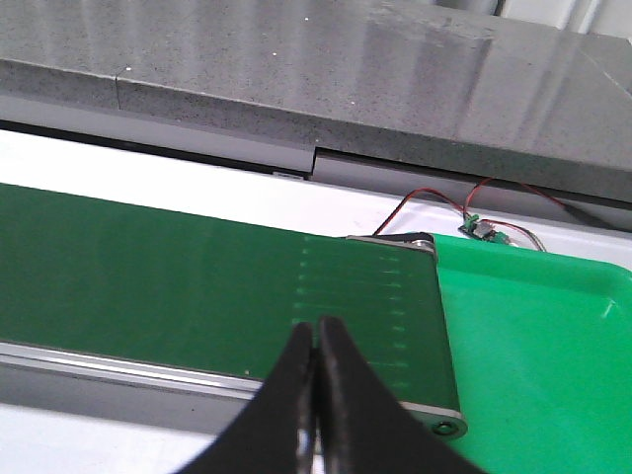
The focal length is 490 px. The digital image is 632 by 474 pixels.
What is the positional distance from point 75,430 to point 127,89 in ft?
1.156

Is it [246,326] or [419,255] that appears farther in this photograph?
[419,255]

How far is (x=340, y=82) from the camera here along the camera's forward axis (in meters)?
0.611

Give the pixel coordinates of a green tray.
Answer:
(553, 346)

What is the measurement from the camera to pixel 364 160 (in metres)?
0.580

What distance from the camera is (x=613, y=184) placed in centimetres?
54.3

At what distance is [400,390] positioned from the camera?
0.305 meters

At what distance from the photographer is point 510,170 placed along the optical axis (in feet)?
1.791

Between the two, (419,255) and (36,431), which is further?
(419,255)

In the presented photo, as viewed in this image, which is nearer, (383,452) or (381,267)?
(383,452)

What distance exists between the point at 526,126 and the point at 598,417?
0.336 m

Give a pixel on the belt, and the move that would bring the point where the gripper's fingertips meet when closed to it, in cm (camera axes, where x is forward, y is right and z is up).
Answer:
(149, 286), offset (22.4, -11.7, -1.1)

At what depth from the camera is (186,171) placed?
1.876 ft

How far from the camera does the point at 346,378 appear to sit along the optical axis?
0.084 meters

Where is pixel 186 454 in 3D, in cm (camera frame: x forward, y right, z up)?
(32.4, -8.4, -15.1)

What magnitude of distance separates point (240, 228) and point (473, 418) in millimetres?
233

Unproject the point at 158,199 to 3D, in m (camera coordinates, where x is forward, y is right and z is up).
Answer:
(0.524, -0.166, 0.027)

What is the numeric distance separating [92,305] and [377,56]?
21.28 inches

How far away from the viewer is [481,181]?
575 millimetres
